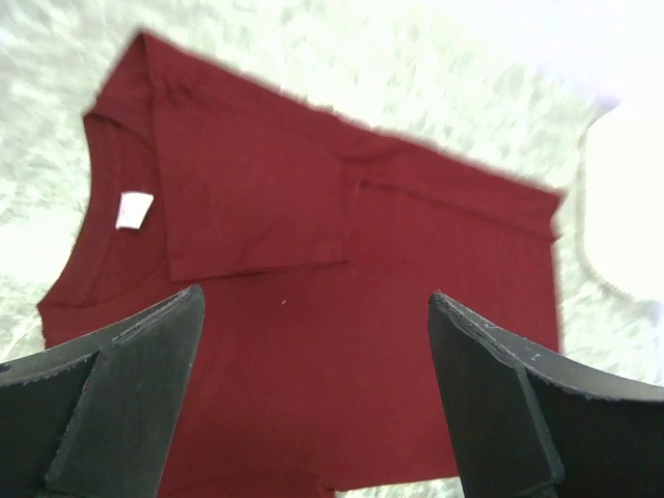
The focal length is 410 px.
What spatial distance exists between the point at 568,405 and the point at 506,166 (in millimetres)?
610

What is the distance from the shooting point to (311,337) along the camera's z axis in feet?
1.313

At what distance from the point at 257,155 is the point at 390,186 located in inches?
6.37

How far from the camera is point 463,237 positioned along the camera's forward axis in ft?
1.731

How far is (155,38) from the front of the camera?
0.365 meters

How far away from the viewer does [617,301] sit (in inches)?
26.79

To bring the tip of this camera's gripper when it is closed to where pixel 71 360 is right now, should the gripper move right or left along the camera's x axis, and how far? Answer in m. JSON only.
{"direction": "left", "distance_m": 0.046}

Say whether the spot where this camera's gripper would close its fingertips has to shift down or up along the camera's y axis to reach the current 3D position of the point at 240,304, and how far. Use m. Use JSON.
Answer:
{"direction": "down", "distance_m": 0.031}

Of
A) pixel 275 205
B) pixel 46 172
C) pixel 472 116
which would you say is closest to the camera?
pixel 46 172

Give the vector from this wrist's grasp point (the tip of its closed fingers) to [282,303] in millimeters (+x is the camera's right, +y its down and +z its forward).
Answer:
(-40, 32, 244)

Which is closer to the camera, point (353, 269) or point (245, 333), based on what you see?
point (245, 333)

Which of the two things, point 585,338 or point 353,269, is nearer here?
point 353,269

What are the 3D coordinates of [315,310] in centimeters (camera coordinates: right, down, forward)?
(-1.5, 5.9, 40.8)

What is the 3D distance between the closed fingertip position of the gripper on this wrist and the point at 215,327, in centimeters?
23.6

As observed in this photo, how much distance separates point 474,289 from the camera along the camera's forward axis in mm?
520

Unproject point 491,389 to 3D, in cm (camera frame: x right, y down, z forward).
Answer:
(3.6, 3.1, 9.0)

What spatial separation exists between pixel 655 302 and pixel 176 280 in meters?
0.829

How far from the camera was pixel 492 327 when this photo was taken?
0.106 metres

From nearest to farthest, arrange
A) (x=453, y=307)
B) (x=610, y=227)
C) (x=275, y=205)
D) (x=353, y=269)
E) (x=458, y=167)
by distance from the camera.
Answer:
(x=453, y=307) < (x=275, y=205) < (x=353, y=269) < (x=458, y=167) < (x=610, y=227)

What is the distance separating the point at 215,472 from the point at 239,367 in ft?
0.280

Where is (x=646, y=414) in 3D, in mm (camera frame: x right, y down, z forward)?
(36, 19, 46)

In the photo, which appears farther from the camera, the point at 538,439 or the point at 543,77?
the point at 543,77

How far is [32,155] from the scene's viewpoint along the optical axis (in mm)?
319

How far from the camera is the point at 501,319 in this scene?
539mm

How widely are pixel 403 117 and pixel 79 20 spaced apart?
14.10 inches

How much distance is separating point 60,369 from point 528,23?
0.754 metres

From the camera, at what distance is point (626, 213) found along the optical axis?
0.722 metres
